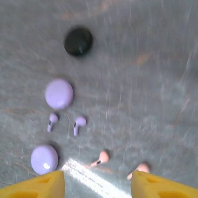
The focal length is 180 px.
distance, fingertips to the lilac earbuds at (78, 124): 189 mm.
